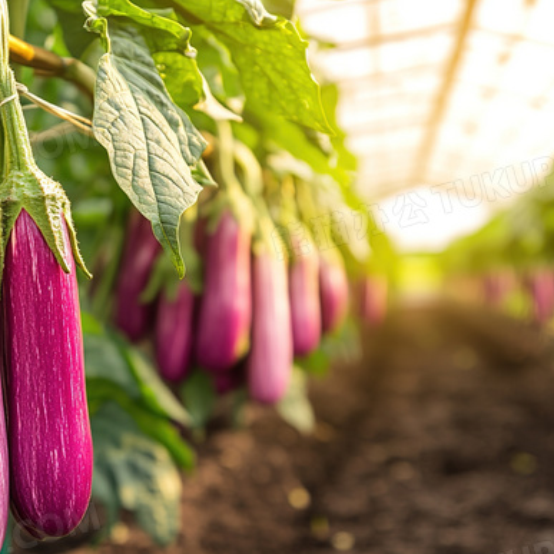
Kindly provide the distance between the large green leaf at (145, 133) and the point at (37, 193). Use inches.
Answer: It's about 3 in.
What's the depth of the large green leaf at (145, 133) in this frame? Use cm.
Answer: Somewhere near 57 cm.
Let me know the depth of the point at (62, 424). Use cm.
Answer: Its depth is about 52 cm.
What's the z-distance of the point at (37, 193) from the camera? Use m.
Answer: 0.52 m from the camera.
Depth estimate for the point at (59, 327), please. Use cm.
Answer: 53 cm from the camera.
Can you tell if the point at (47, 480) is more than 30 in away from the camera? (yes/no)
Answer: No.
